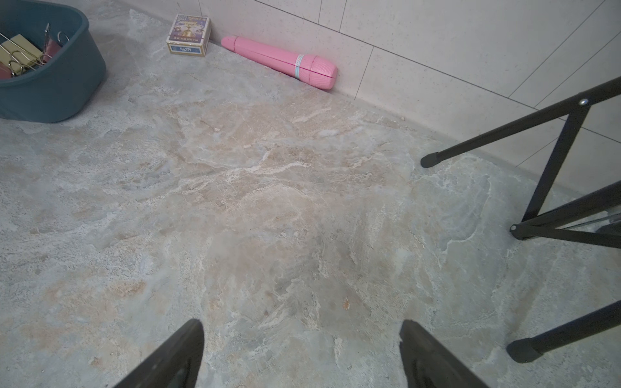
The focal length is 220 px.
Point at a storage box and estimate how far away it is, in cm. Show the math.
Location: (188, 35)
Edges: (169, 33), (208, 37)
Span in pixels = sqrt((208 - 169)**2 + (37 - 33)**2) = 39 px
Actual span ~ 6.8 cm
Depth = focal length * actual span / span in pixels = 220 * 6.8 / 39 = 38.4 cm
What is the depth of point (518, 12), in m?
0.261
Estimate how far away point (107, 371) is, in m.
0.193
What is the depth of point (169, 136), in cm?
31.3
